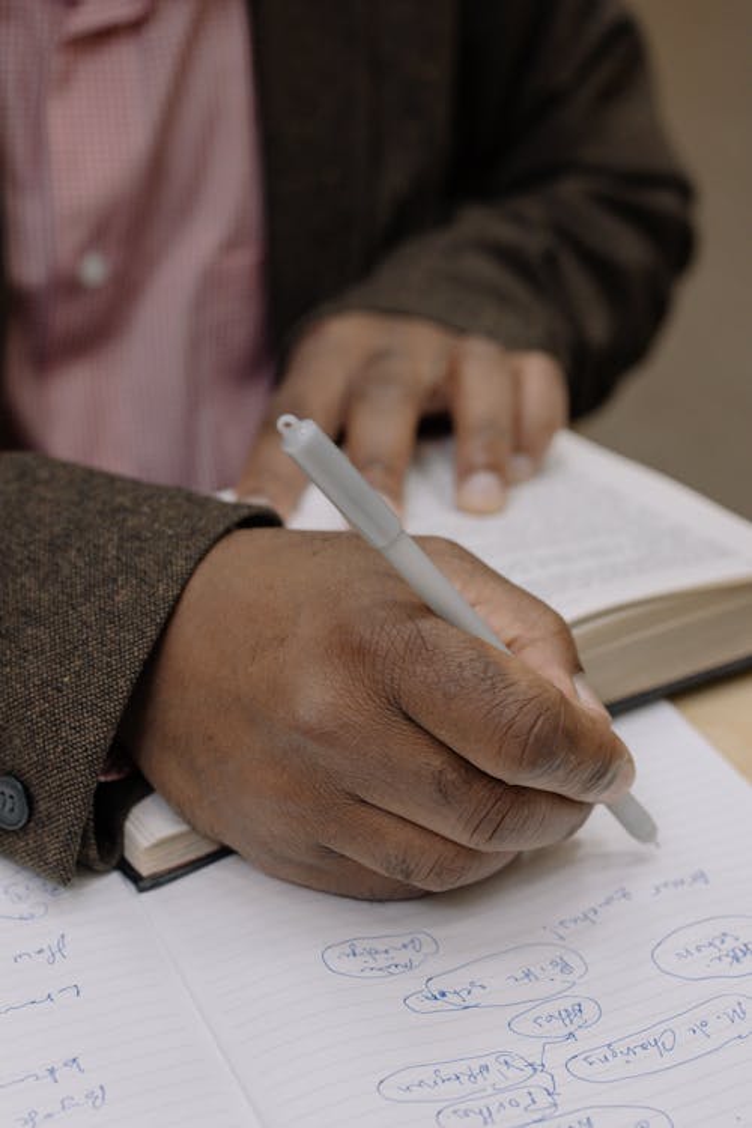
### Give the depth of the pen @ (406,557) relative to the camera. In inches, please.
About 17.9 in.

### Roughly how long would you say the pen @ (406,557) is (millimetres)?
It's 130 mm long.

